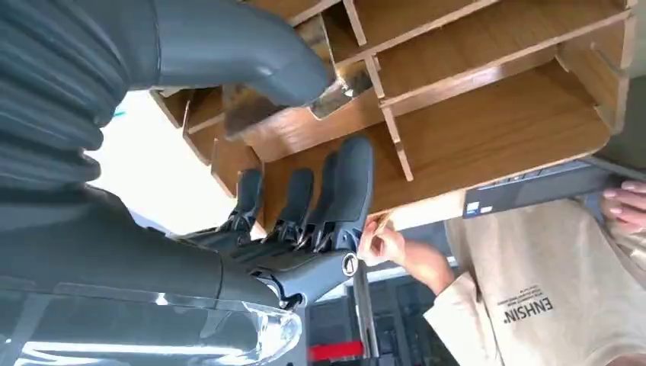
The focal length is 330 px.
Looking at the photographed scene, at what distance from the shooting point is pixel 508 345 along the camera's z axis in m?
0.646

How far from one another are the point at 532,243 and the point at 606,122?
24.34 inches

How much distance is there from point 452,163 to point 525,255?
62.1cm

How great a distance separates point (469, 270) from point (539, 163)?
2.107 feet

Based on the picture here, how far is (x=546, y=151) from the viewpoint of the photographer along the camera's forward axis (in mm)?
173

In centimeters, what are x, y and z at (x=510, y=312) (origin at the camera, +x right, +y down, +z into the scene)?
(37.5, 25.6, 65.9)

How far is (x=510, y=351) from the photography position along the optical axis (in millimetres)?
642

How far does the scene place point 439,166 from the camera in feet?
0.640

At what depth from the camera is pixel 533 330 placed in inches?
24.93

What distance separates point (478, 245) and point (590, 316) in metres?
0.227

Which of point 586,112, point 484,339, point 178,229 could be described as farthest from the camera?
point 484,339

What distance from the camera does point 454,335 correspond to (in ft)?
2.239

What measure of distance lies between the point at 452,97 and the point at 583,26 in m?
0.081

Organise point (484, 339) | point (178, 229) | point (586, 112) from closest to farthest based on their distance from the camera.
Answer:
point (586, 112) → point (178, 229) → point (484, 339)

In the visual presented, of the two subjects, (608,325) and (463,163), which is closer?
(463,163)

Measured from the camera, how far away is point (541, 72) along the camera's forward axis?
195mm

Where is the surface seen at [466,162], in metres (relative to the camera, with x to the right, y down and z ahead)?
(0.082, -0.013, 0.190)

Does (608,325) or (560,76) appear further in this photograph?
(608,325)

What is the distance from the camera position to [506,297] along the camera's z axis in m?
0.670

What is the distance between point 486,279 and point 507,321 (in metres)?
0.087

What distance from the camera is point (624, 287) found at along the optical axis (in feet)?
2.008

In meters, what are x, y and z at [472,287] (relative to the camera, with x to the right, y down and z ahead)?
(0.320, 0.221, 0.706)
